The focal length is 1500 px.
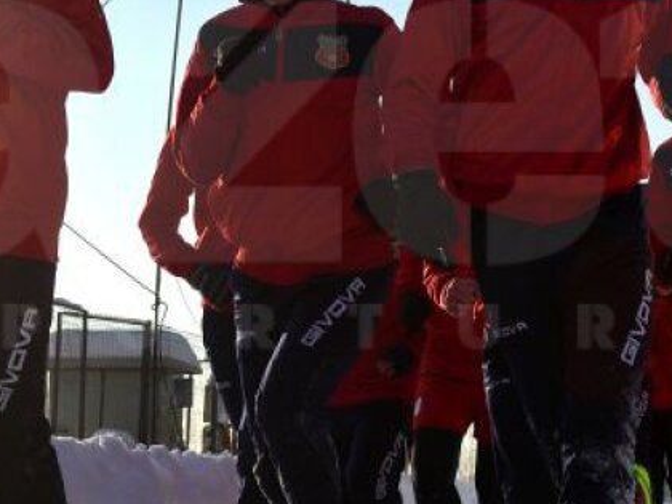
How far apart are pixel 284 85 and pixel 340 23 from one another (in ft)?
0.83

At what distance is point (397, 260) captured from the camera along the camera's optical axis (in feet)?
15.0

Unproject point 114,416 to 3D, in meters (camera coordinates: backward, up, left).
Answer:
(-15.29, -1.68, 2.26)

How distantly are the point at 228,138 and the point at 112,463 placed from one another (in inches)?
106

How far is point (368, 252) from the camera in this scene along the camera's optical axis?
169 inches

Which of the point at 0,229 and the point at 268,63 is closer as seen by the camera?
the point at 0,229

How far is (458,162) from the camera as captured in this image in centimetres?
374

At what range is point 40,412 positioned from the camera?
3.57 meters

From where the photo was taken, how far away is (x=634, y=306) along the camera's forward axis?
3569 millimetres

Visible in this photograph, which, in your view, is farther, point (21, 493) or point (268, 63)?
point (268, 63)

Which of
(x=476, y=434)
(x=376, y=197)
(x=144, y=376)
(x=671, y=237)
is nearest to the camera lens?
(x=376, y=197)

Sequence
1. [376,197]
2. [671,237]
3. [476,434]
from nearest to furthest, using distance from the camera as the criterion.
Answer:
1. [376,197]
2. [671,237]
3. [476,434]

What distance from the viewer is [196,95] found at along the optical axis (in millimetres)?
4616

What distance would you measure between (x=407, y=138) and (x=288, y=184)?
714mm

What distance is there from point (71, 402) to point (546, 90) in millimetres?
10673

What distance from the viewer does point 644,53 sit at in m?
3.84

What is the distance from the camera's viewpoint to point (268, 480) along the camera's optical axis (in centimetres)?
439

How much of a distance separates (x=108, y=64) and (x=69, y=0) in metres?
0.20

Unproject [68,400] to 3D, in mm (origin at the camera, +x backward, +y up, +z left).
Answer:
(-13679, -1359, 2453)

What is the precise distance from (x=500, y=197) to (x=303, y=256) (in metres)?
0.78

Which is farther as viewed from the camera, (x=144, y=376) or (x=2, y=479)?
(x=144, y=376)

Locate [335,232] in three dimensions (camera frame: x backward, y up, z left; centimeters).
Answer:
(-427, 6, 0)

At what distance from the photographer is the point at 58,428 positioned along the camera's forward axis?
13434mm
